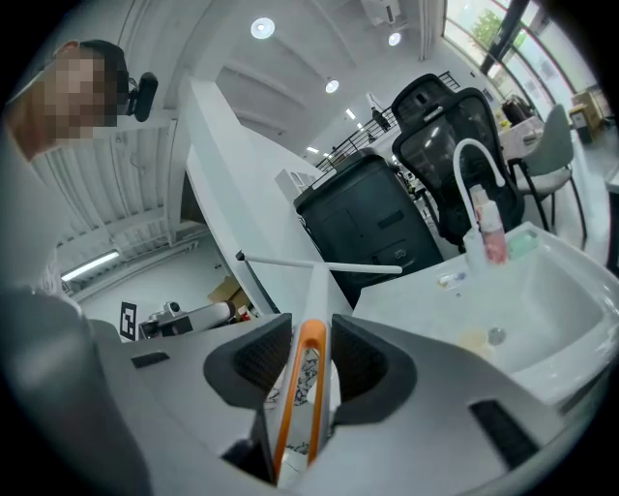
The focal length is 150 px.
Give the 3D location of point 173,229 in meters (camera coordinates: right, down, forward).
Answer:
(-2.509, -0.304, 2.118)

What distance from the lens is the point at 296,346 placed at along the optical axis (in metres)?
0.097

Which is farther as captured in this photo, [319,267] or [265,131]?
[265,131]

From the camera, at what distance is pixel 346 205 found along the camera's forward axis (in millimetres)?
626

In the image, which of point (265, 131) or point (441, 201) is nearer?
point (441, 201)

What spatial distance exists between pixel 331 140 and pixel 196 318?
263.42 inches

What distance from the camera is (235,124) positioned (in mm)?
652

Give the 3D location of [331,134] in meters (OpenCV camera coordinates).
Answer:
(0.895, -4.396, 4.888)

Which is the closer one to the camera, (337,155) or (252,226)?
(252,226)

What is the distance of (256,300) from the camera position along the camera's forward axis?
1.285m

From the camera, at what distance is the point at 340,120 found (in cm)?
447.5

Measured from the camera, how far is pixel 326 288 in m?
0.135

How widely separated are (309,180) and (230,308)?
8.169 ft

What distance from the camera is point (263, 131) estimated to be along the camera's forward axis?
3.839 m

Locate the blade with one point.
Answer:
(358, 266)

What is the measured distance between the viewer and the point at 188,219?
2205mm

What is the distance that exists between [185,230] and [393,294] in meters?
3.491

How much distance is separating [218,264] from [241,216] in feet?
11.468
